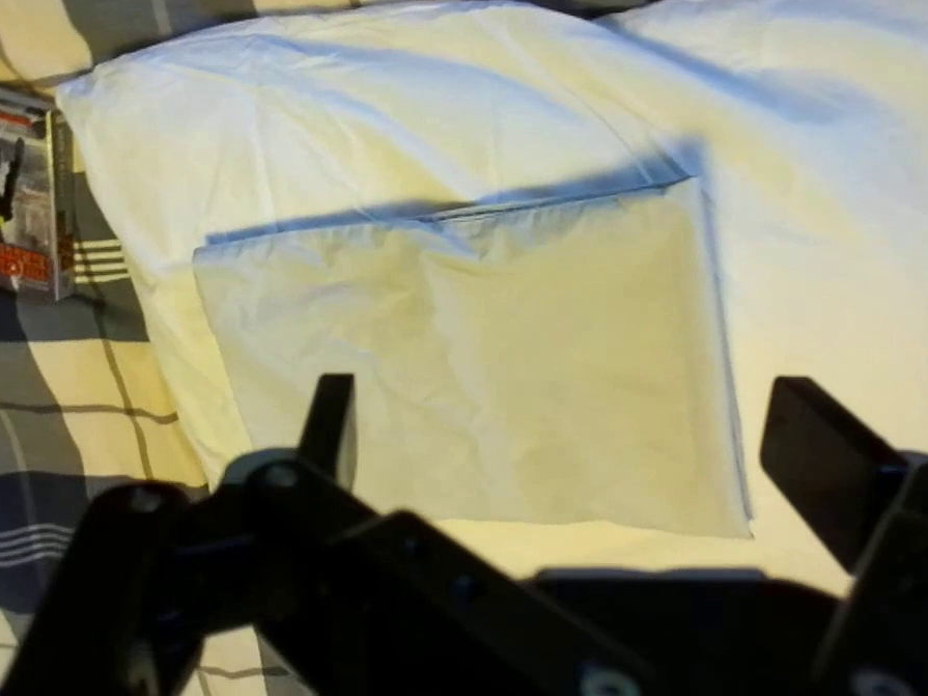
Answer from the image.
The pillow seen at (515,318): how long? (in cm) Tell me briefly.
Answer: Approximately 35.4 centimeters.
